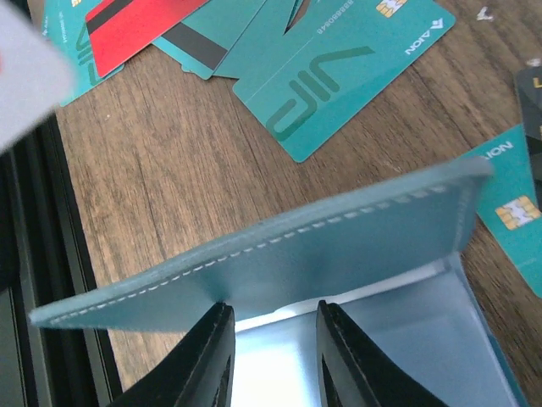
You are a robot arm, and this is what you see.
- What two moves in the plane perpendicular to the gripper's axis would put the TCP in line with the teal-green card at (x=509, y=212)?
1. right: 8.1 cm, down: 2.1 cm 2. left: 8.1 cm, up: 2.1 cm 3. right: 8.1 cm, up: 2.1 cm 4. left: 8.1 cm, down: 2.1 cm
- 3. right: 8.1 cm, up: 2.1 cm
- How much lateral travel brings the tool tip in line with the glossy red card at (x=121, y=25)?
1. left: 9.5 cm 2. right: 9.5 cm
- 1. left: 9.5 cm
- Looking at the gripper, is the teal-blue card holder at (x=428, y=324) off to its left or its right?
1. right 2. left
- 1. right
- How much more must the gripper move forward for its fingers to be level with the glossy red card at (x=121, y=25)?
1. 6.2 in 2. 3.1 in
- 1. 6.2 in
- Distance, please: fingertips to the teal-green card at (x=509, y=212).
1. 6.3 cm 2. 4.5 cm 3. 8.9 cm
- 3. 8.9 cm
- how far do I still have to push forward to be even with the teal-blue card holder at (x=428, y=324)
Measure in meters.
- 0.014 m
